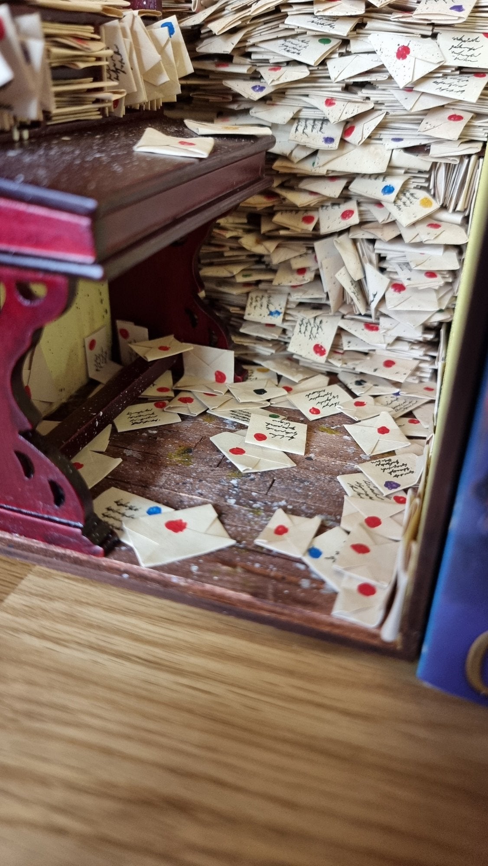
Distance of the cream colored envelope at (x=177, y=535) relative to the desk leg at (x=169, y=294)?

About 7.7 cm.

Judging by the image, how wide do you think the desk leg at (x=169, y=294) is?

The desk leg at (x=169, y=294): about 3.2 cm.

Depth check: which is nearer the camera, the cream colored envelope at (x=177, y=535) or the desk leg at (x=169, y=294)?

The cream colored envelope is closest.

